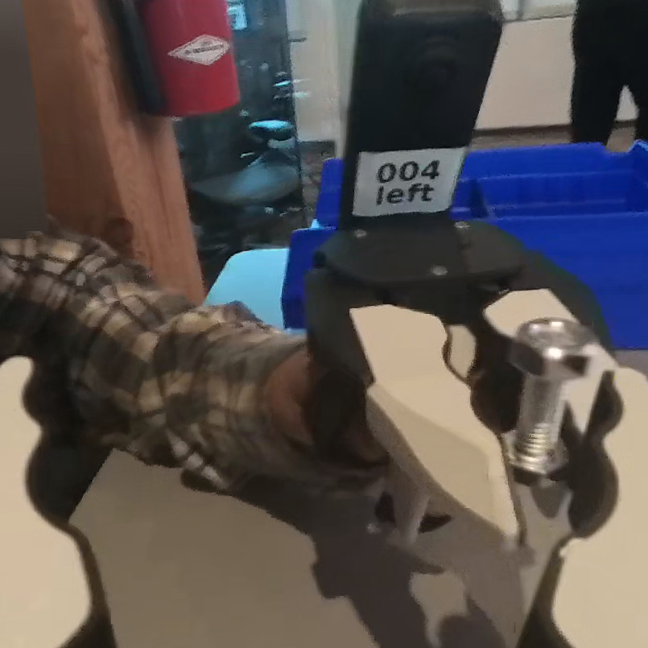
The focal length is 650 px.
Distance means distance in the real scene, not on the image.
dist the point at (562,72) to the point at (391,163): 495.1 cm
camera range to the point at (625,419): 10.3 cm
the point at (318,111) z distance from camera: 446.9 cm
